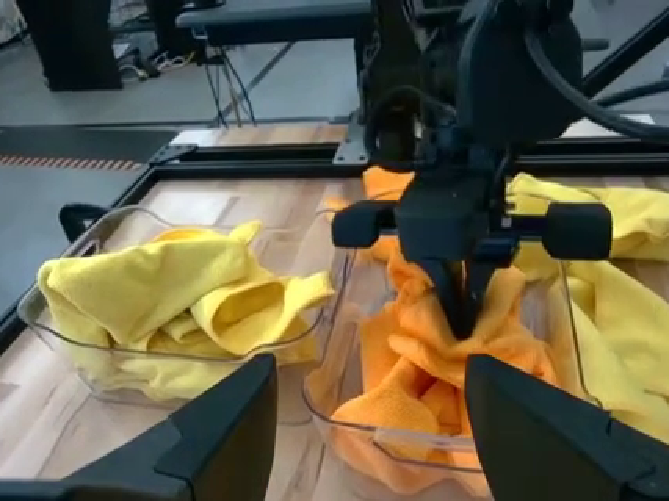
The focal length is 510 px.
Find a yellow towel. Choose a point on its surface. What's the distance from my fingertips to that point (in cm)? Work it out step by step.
Where the fingertips would meet: at (374, 375), depth ≈ 11.0 cm
Yellow towel: at (177, 296), depth ≈ 41.0 cm
Ahead = object depth - fingertip depth = 41.0 - 11.0 = 30.0 cm
Right of the fingertips ≈ -13.1 cm
Down from the fingertips ≈ -1.1 cm
Total distance = √(ahead² + right² + down²) = √(30.0² + (-13.1)² + (-1.1)²) = 32.8 cm
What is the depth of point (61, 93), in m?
4.177
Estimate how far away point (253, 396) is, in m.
0.083
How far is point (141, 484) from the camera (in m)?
0.057
